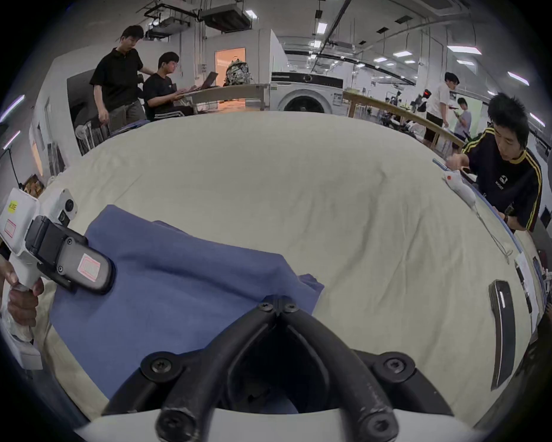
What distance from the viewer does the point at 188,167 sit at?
0.263 metres

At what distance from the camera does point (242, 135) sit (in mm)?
393

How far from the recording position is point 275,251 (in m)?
0.150

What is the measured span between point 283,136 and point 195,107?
174.7 centimetres

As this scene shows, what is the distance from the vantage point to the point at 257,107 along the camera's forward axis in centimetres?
160.1

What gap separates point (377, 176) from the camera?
0.260m

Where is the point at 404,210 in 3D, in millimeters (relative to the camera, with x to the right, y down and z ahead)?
(182, -16, 195)

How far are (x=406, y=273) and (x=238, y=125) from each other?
573mm

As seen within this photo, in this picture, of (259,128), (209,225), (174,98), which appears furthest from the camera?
(174,98)

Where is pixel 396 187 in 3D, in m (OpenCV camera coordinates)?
(0.206, -0.059, 0.238)

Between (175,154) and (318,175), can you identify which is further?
(175,154)

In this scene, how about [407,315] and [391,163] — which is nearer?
[407,315]

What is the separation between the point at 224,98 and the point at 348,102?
1132mm

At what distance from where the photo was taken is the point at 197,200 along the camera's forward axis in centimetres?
19.8

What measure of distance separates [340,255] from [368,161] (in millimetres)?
257

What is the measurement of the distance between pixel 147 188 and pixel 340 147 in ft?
1.328

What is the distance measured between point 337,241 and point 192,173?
0.238m

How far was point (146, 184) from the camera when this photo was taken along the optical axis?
23.1 centimetres

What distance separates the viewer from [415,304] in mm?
103

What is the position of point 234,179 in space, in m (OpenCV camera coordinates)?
(-0.059, -0.060, 0.233)

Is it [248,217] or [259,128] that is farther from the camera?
[259,128]

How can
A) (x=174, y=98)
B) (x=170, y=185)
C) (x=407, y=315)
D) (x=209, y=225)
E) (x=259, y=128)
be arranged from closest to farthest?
1. (x=407, y=315)
2. (x=209, y=225)
3. (x=170, y=185)
4. (x=259, y=128)
5. (x=174, y=98)

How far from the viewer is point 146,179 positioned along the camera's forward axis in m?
0.242
